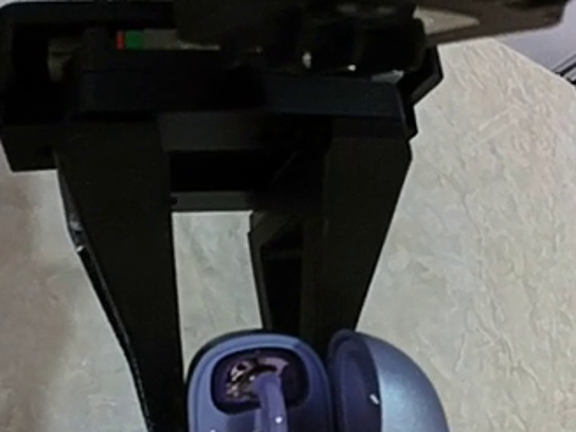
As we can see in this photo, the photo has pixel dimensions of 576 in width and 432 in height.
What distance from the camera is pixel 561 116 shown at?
67.5 centimetres

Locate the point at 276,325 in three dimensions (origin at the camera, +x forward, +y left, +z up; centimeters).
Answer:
(15.3, 0.3, -2.8)

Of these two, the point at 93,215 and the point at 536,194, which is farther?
the point at 536,194

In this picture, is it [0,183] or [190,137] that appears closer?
[190,137]

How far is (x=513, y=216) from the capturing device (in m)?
0.546

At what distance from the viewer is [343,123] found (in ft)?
0.400

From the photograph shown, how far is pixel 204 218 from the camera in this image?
386 mm

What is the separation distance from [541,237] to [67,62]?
536 mm

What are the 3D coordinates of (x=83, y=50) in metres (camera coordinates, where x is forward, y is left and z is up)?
(0.110, 0.040, 0.033)

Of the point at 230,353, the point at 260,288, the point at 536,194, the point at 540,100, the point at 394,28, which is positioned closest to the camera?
the point at 394,28

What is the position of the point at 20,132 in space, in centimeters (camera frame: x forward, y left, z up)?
(11.8, 5.7, 1.9)

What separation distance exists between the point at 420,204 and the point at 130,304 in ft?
1.327

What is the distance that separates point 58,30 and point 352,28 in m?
0.066

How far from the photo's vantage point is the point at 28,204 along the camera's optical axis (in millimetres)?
333

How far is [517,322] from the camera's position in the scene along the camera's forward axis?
19.51 inches

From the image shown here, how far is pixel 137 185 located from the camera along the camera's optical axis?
109mm

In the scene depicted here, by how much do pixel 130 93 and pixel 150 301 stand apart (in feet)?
0.129

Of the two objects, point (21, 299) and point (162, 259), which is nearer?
point (162, 259)

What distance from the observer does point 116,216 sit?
4.26 inches

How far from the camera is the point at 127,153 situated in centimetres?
10.8

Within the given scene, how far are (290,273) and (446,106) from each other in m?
0.448

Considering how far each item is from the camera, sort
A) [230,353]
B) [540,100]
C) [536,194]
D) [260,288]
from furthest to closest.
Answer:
[540,100] > [536,194] > [260,288] > [230,353]

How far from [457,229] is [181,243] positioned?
248mm
